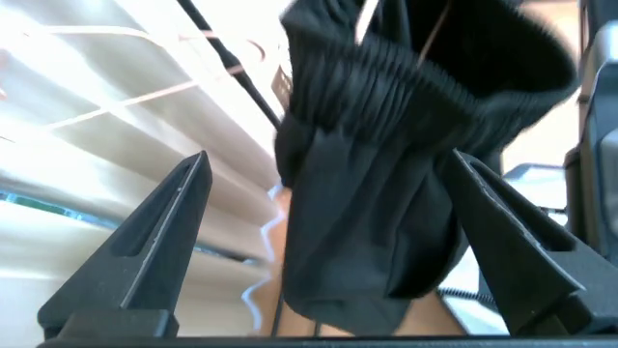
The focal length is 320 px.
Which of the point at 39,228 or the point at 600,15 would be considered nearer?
the point at 600,15

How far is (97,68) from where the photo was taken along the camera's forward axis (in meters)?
0.598

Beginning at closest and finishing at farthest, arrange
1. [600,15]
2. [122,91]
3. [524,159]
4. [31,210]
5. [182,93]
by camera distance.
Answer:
[600,15] < [31,210] < [122,91] < [182,93] < [524,159]

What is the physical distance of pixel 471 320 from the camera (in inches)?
32.61

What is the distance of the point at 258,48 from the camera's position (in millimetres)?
1146

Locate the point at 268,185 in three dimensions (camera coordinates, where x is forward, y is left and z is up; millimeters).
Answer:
(1384, 168, -48)

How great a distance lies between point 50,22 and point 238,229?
2.612ft

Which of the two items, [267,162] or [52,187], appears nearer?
[52,187]

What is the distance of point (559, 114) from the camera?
1224mm

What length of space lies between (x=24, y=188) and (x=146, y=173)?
269mm

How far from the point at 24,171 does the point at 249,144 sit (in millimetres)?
676

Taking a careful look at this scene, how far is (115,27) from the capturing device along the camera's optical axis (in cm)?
59.6

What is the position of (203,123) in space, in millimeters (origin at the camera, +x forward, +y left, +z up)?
(905, 300, 146)

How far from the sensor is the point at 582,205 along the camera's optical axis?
0.352 m

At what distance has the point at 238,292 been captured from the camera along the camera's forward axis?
122.9cm

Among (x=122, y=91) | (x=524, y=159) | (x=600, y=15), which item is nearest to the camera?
(x=600, y=15)

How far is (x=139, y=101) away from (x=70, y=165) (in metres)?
0.215

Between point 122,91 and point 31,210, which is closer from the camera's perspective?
point 31,210

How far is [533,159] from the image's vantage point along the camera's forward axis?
3.891 feet

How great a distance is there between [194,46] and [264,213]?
2.176 feet

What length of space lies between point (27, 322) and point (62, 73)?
0.419m

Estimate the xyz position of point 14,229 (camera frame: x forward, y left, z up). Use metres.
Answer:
(0.487, 0.458, -0.087)

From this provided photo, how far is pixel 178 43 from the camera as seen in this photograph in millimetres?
825
